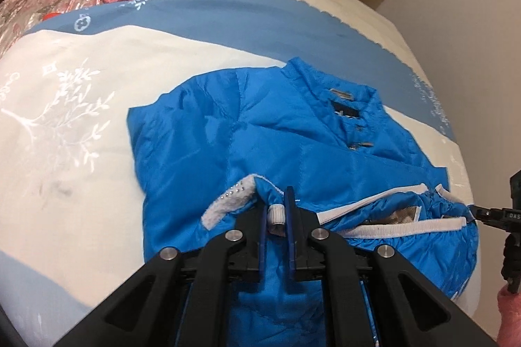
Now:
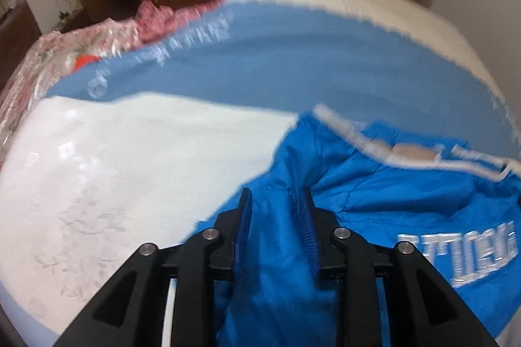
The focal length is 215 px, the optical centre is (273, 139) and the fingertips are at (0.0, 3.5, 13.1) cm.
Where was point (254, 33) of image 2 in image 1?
out of view
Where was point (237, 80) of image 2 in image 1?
[196, 25]
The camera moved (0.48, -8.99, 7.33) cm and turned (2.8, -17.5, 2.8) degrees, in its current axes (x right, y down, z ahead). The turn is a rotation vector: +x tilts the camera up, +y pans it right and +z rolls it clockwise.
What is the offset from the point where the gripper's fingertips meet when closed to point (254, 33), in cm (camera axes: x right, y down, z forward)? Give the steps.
Same point in image 1: out of view, so can't triangulate
Depth ≈ 29.4 cm
Right of the camera ≈ -2.8 cm
Down from the camera ≈ -16.0 cm
Offset = (right, down, depth) − fingertips = (-2.8, -16.0, 29.4) − (0.0, 3.5, 13.1) = (-2.8, -19.5, 16.3) cm
Between the fingers? no
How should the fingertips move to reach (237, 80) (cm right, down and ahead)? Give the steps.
Same point in image 1: (196, 25)
Lens distortion: too large to triangulate
Depth ≈ 23.9 cm
Right of the camera ≈ -4.2 cm
Down from the camera ≈ -6.8 cm
Offset = (right, down, depth) − fingertips = (-4.2, -6.8, 23.9) − (0.0, 3.5, 13.1) = (-4.2, -10.3, 10.8) cm
Between the fingers? no
